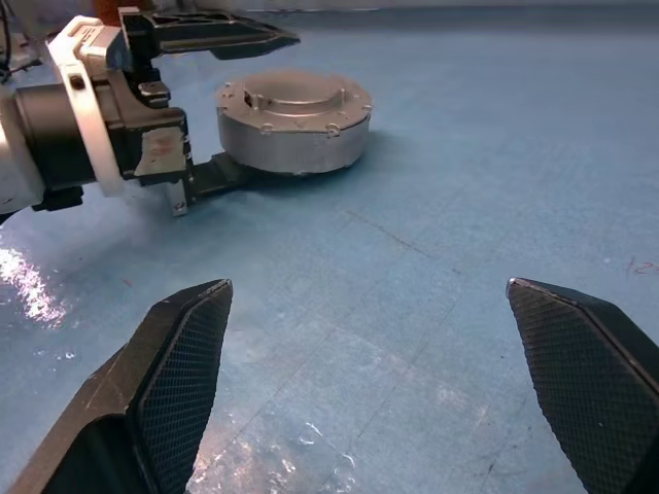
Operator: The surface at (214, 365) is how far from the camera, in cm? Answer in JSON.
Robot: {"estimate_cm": 8.9}
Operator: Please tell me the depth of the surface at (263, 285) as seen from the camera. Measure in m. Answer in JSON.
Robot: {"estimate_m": 0.203}
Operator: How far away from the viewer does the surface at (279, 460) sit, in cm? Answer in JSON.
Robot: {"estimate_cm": 14.2}
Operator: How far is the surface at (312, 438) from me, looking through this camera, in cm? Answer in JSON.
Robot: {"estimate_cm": 14.6}
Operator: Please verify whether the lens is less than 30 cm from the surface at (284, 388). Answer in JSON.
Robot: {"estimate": true}
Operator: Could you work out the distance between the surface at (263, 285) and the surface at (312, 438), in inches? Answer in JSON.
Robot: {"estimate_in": 3.2}
